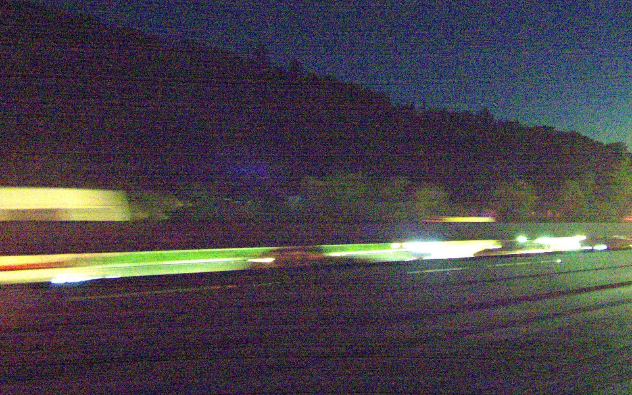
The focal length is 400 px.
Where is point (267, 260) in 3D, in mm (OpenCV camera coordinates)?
(-313, 398, 2605)

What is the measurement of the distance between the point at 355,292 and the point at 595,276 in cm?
308

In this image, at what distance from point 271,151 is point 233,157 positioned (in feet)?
32.4

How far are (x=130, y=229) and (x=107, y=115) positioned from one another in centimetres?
8356

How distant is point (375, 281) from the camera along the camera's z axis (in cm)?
280

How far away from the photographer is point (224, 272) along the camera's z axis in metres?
2.45

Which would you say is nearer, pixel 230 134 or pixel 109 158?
pixel 109 158

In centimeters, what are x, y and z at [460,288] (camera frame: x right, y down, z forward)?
(120, 72, 319)

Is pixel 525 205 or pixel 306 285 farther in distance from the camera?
pixel 525 205

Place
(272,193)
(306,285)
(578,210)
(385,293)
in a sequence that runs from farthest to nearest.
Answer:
(272,193), (578,210), (385,293), (306,285)

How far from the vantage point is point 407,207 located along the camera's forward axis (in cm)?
3447

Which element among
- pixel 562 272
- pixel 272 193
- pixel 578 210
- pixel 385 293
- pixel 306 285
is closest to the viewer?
pixel 306 285

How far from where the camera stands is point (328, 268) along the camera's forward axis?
2.65 m

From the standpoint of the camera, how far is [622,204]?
5750 centimetres

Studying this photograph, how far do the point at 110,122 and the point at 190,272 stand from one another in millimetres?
84327

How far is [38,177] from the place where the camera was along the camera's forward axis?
217 ft

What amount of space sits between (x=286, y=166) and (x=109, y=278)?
7348cm

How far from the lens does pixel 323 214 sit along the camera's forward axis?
28692 mm

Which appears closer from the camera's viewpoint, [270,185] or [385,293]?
[385,293]

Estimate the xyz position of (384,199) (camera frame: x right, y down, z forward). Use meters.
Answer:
(6.07, 0.22, 34.35)

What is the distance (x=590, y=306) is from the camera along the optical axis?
411 cm

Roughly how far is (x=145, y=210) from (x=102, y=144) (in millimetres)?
60433

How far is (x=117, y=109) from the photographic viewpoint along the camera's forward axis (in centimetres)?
7724
